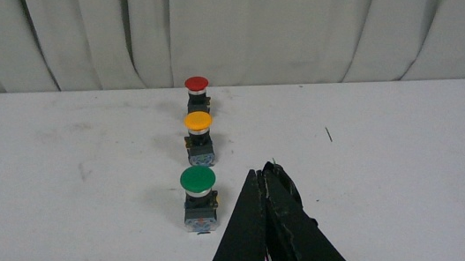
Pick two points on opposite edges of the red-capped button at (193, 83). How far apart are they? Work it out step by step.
Physical size ≈ 3.6 cm
Edge pixels: (184, 83), (207, 83)
Apparent size = 207 − 184 = 23 px
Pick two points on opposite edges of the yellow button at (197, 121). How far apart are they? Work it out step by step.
Physical size ≈ 3.5 cm
Edge pixels: (184, 121), (211, 121)
Apparent size = 211 − 184 = 27 px
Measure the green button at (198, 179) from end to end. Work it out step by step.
Physical size ≈ 3.7 cm
Edge pixels: (180, 179), (214, 179)
Apparent size = 214 − 180 = 34 px
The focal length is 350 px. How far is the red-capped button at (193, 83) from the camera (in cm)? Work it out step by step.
Distance = focal length × physical size ÷ apparent size = 350 × 3.6 ÷ 23 = 54.8 cm
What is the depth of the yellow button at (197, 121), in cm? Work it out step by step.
Distance = focal length × physical size ÷ apparent size = 350 × 3.5 ÷ 27 = 45.4 cm
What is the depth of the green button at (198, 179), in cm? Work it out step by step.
Distance = focal length × physical size ÷ apparent size = 350 × 3.7 ÷ 34 = 38.1 cm
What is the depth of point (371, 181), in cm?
46.7
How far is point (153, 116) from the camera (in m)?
0.611
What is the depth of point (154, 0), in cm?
57.4
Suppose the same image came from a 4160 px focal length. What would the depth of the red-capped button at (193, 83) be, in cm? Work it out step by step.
Distance = focal length × physical size ÷ apparent size = 4160 × 3.6 ÷ 23 = 651.1 cm
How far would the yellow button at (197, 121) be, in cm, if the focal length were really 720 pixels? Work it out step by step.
Distance = focal length × physical size ÷ apparent size = 720 × 3.5 ÷ 27 = 93.3 cm
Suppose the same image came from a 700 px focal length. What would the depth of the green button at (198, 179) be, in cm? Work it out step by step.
Distance = focal length × physical size ÷ apparent size = 700 × 3.7 ÷ 34 = 76.2 cm
